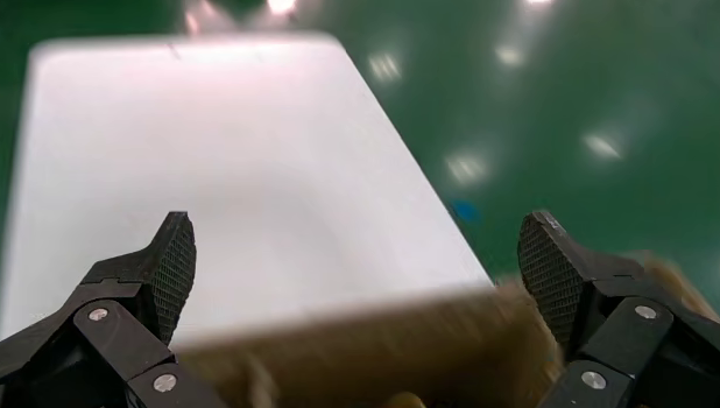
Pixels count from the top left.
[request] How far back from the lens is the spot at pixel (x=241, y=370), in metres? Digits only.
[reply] 0.266
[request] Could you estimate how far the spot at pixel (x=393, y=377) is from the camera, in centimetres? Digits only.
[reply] 32.6
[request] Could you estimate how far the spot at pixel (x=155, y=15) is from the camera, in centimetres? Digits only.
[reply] 190.6
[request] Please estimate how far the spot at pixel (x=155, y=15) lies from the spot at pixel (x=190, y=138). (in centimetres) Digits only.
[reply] 146.0
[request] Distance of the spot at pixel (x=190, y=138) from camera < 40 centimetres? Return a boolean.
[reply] False
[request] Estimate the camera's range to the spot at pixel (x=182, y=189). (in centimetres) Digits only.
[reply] 64.4
